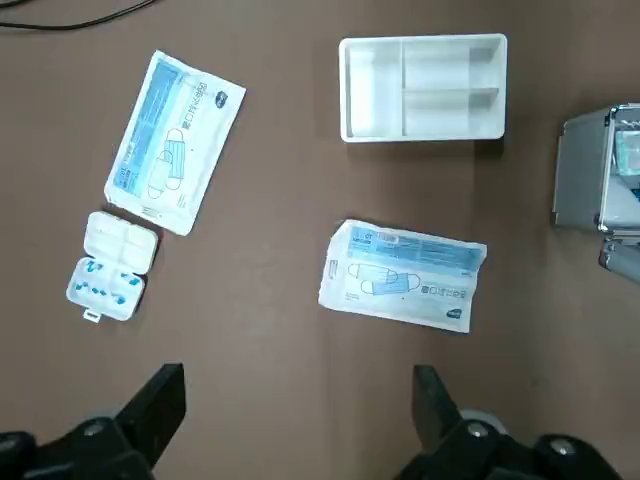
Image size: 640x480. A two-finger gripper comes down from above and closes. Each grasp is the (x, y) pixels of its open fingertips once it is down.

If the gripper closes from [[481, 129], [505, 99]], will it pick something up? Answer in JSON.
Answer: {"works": false, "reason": "slips"}

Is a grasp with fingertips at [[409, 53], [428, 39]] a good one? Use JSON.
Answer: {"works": false, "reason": "too_narrow"}

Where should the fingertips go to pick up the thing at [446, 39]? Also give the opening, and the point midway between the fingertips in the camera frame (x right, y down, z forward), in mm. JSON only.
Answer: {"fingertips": [[419, 34], [419, 58]], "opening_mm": 33, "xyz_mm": [143, -292, 567]}

